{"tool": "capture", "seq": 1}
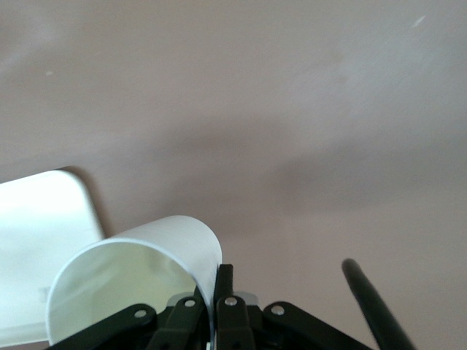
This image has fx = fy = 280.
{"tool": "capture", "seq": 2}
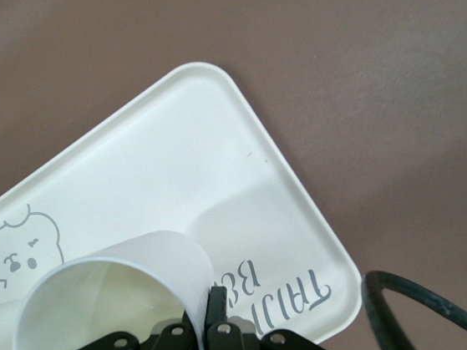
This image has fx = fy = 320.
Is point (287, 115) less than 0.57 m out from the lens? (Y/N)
Y.
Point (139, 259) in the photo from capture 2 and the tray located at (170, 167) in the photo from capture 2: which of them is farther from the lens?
tray located at (170, 167) in the photo from capture 2
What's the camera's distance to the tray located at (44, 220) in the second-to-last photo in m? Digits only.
0.36
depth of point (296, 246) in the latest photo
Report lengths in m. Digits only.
0.24
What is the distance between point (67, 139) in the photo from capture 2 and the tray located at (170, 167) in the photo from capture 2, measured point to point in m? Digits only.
0.10
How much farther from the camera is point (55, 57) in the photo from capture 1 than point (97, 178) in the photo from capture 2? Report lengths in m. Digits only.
0.05
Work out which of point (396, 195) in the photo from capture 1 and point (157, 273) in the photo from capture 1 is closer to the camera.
point (157, 273) in the photo from capture 1
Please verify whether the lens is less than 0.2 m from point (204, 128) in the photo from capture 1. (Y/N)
N.
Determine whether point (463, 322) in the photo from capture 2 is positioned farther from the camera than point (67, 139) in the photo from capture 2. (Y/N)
N.
